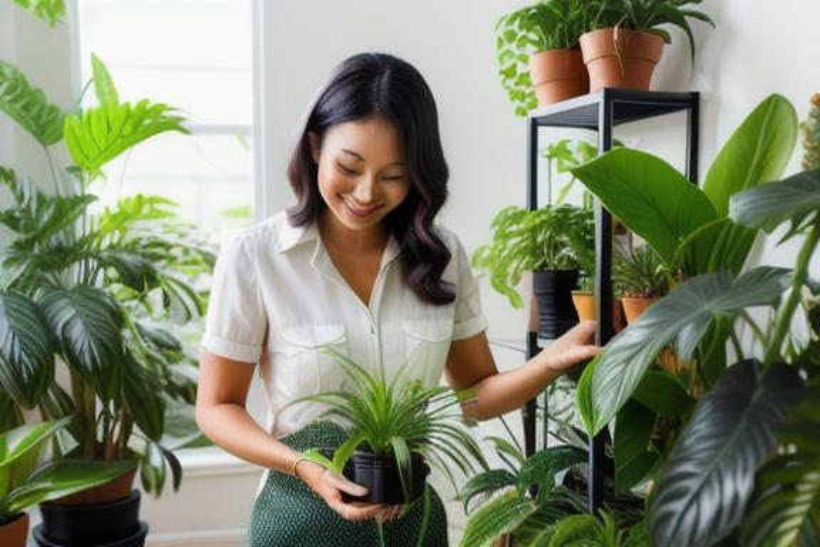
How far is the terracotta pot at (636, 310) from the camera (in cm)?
164.9
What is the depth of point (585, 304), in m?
1.832
